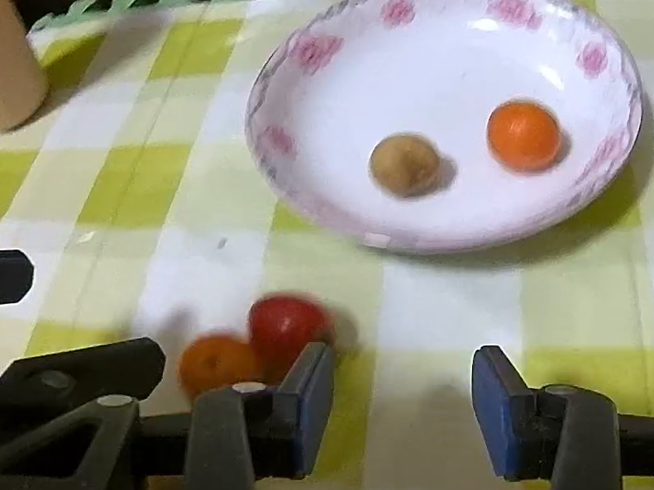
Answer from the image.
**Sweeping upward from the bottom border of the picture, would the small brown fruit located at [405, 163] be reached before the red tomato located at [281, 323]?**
No.

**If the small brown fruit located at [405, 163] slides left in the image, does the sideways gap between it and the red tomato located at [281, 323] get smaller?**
Yes.

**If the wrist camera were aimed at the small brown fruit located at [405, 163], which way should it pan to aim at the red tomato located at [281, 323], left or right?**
Left.

